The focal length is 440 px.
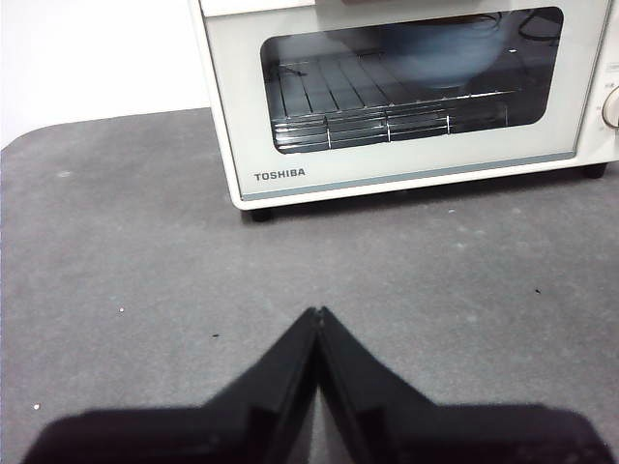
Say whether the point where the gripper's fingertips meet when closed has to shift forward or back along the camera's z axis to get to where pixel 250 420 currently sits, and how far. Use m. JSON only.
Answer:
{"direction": "back", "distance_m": 0.067}

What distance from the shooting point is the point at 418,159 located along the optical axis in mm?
368

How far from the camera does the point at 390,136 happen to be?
1.165 ft

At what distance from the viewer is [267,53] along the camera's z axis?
310mm

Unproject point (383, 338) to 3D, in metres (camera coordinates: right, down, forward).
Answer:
(0.041, 0.066, 0.272)

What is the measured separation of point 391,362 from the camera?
0.26 meters

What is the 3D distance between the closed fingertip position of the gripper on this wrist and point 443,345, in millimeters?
164

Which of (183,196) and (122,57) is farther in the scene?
(122,57)

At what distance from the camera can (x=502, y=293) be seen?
297 millimetres

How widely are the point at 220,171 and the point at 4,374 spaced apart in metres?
0.29

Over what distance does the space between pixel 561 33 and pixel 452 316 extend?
0.739 ft

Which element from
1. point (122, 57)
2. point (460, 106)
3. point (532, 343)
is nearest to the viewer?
point (532, 343)

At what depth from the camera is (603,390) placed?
0.756 ft

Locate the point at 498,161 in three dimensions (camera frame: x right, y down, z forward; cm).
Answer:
(15.5, -6.0, 37.6)

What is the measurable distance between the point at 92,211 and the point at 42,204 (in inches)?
2.69

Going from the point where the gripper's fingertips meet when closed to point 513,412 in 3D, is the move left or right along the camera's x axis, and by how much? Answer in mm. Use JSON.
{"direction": "right", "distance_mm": 24}

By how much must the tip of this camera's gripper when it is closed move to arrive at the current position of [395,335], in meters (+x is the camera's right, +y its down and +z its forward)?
(0.048, 0.035, 0.150)

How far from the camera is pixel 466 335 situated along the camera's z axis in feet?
0.88

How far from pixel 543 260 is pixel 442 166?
0.357ft

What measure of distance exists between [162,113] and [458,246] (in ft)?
1.78

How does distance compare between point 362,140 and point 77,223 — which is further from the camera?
point 77,223

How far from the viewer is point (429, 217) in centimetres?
38.2

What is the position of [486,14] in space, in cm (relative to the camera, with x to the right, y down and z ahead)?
(12.0, -15.4, 31.3)

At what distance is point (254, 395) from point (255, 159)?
288mm

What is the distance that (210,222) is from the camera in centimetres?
40.6

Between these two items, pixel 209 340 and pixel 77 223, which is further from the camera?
pixel 77 223

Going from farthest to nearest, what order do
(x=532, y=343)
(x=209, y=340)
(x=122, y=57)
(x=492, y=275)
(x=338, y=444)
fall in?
1. (x=122, y=57)
2. (x=492, y=275)
3. (x=209, y=340)
4. (x=532, y=343)
5. (x=338, y=444)
